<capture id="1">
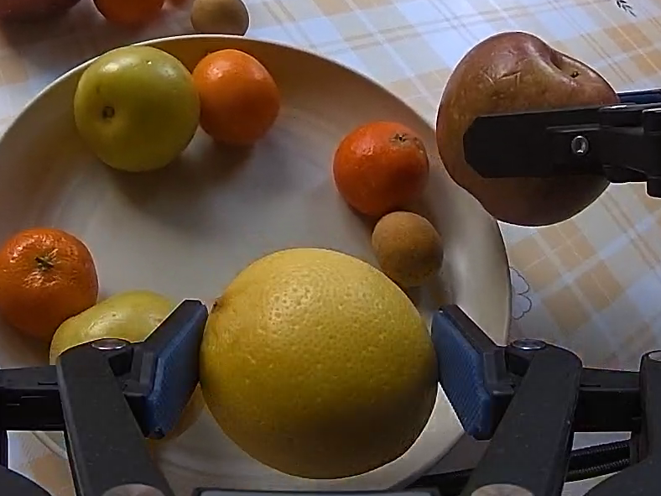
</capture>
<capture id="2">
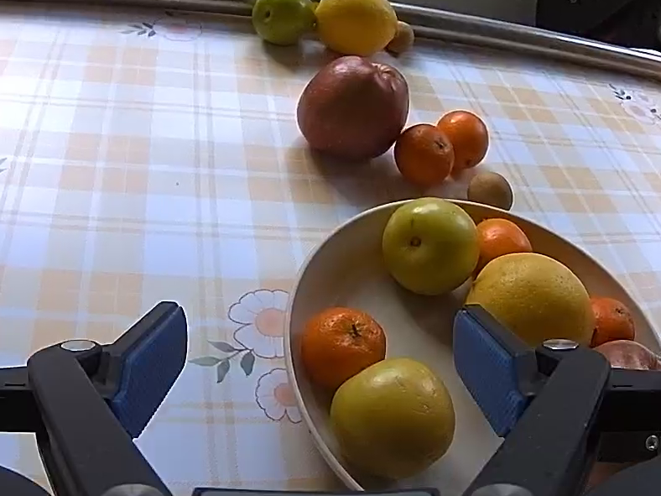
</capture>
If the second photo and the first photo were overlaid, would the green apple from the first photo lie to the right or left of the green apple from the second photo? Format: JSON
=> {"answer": "left"}
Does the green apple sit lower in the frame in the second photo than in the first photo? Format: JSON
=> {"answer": "yes"}
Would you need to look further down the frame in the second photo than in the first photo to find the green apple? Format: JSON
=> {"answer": "yes"}
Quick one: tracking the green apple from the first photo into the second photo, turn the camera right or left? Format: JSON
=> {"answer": "right"}
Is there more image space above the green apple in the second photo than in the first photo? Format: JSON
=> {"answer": "yes"}
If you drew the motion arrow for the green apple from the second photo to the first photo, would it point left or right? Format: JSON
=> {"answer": "left"}
